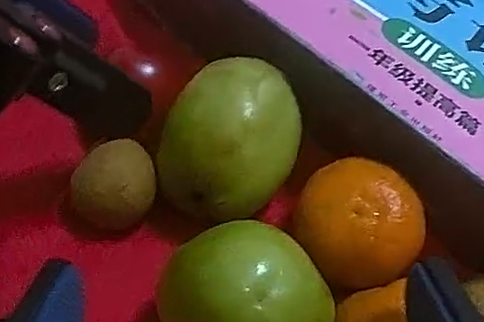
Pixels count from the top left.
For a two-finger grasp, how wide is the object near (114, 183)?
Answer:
2.4 cm
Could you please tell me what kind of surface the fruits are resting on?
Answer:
A red surface
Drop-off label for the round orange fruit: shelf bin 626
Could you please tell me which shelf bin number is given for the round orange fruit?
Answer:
The round orange fruit should go in shelf bin 626.
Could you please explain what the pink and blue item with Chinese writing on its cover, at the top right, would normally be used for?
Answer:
It looks like a school workbook, normally used for study and practice.
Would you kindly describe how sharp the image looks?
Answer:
Slightly soft and grainy
